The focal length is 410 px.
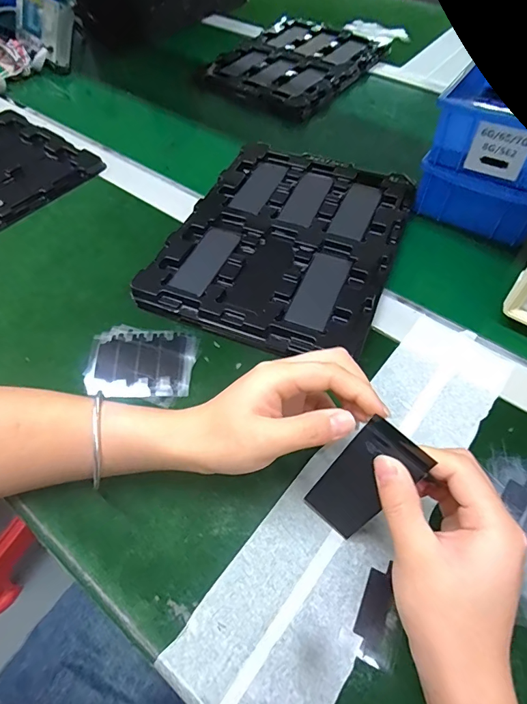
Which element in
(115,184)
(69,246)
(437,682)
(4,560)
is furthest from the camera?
(4,560)

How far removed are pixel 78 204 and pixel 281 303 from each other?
299 millimetres

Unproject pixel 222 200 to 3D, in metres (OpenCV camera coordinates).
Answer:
(-0.046, -0.170, 0.461)

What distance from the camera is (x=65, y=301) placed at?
1.343 feet

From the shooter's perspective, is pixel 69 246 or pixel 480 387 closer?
pixel 480 387

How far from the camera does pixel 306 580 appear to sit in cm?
26.7

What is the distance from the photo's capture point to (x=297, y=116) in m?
0.603

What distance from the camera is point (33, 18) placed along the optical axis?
69.7 centimetres

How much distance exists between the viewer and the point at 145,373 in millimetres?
358

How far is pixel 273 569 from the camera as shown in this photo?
0.271 meters

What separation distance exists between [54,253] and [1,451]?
267 millimetres

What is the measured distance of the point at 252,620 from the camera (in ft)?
0.837

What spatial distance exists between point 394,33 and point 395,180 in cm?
47.3

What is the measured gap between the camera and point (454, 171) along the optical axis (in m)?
0.413

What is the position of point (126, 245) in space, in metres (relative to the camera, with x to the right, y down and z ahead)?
(-0.151, -0.117, 0.452)

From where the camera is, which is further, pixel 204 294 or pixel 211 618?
pixel 204 294

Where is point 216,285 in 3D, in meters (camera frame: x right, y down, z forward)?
(-0.044, -0.063, 0.388)

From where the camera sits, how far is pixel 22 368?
1.178 feet

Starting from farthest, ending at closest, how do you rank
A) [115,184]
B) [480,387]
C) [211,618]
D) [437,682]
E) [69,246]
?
1. [115,184]
2. [69,246]
3. [480,387]
4. [211,618]
5. [437,682]

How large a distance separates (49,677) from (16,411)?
0.306m

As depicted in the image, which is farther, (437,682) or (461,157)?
(461,157)

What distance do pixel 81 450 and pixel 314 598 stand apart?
0.175 meters

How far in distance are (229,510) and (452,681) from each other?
0.159 meters
